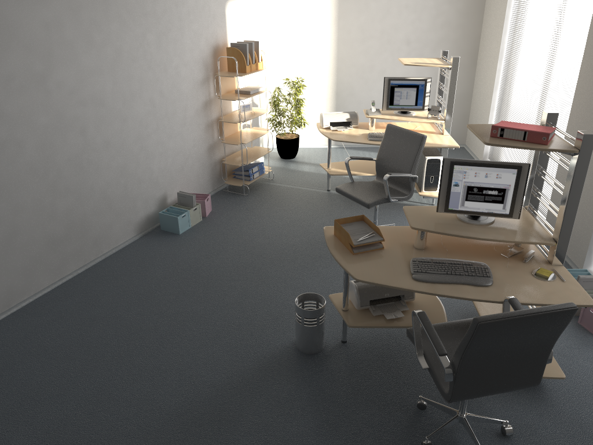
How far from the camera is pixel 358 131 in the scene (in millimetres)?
5846

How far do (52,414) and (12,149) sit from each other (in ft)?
6.34

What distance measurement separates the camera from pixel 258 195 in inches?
239

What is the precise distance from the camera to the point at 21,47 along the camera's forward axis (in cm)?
369

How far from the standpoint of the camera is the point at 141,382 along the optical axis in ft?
10.9

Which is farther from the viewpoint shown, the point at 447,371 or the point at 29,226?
the point at 29,226

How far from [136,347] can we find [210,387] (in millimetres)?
708

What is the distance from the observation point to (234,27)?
19.3ft

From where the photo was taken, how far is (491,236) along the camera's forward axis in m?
3.20

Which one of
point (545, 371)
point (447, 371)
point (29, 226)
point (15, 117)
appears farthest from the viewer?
point (29, 226)

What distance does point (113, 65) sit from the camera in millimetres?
4443

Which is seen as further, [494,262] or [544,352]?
[494,262]

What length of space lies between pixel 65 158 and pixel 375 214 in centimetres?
279

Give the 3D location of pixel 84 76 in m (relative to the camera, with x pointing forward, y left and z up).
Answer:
(4.20, 1.74, 1.20)

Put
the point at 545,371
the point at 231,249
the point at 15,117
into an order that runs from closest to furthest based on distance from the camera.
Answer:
1. the point at 545,371
2. the point at 15,117
3. the point at 231,249

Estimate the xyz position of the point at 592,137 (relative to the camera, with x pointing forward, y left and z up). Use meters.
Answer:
(2.82, -1.63, 0.47)

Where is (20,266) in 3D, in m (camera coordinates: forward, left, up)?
(4.03, 2.17, -0.34)

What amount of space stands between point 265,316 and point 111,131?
2.17 metres

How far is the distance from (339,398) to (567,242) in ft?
5.52

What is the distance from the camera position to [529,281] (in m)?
3.02

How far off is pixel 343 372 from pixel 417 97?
3.52 m

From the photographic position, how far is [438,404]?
3001 mm
